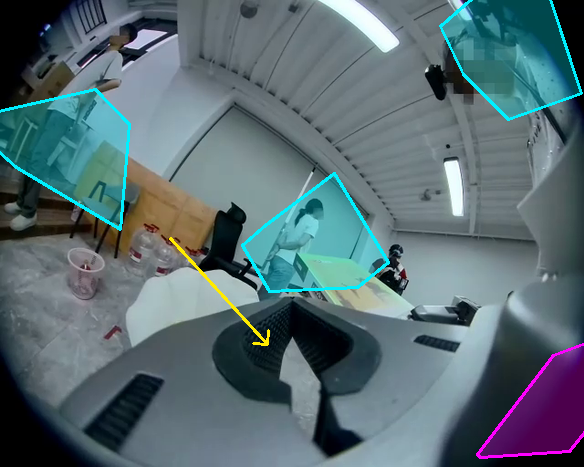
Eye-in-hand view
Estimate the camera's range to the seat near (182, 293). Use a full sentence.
Along the camera's viewing axis, the seat near (182, 293) is 0.64 meters out.

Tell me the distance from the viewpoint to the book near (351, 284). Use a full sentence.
From the viewpoint of this photo, the book near (351, 284) is 0.20 meters away.

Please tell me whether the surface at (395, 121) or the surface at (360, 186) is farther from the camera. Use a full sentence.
Of the two, the surface at (395, 121) and the surface at (360, 186), the farther is the surface at (360, 186).

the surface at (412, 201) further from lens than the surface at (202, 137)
yes

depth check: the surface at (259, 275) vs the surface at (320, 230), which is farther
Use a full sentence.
Seen from the camera, of the surface at (259, 275) and the surface at (320, 230) the further one is the surface at (320, 230).

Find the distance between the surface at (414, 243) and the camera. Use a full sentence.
The range from the camera to the surface at (414, 243) is 2.51 meters.

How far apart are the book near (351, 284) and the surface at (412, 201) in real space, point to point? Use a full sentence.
The distance of the book near (351, 284) from the surface at (412, 201) is about 3.02 meters.

